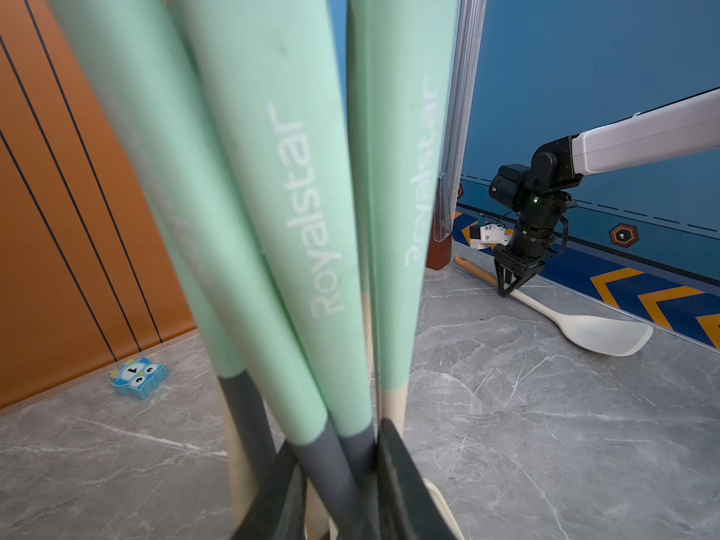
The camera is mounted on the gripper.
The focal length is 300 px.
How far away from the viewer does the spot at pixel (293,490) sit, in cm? 7.2
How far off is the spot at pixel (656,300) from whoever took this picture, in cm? 60.6
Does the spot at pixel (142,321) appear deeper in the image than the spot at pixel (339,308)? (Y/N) Y
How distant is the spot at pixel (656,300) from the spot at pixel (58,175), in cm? 100.6
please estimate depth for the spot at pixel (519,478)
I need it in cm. 34.8
